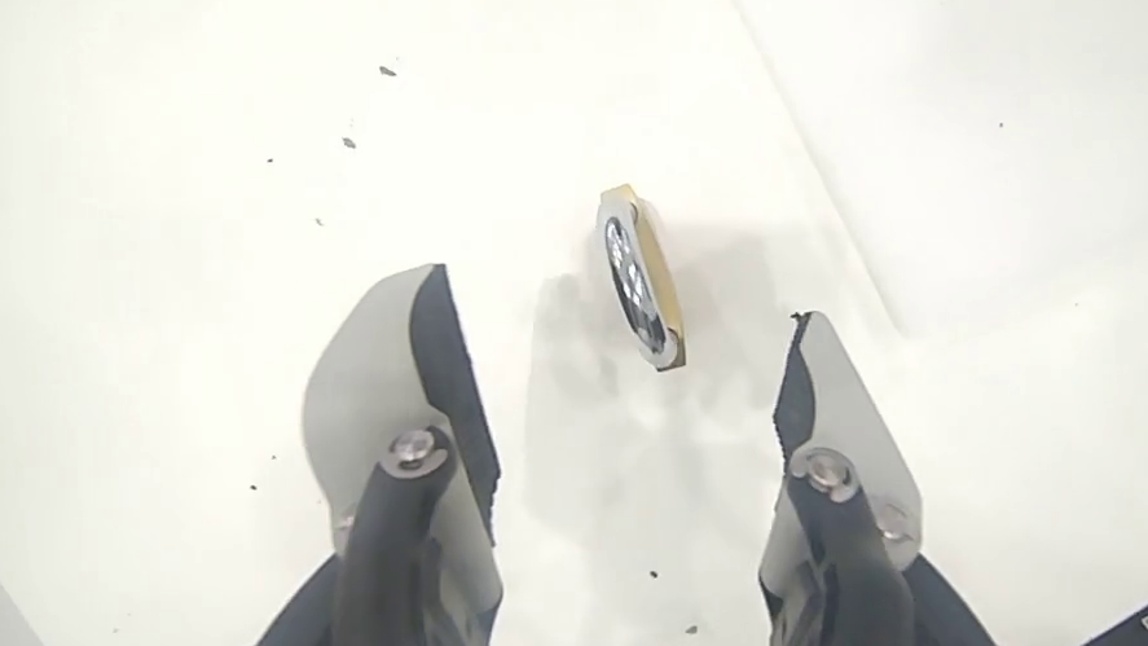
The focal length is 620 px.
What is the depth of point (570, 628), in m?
0.193
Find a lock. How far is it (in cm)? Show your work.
Location: (645, 278)
Edge pixels: (614, 188), (669, 369)
Size in the image = sqrt((669 - 614)^2 + (369 - 188)^2) = 189 px
True size: about 4.6 cm
Distance from the camera = focal length * true size / size in the image = 620 * 4.6 / 189 = 15.1 cm
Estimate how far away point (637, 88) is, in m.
0.171
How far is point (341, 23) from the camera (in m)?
0.178
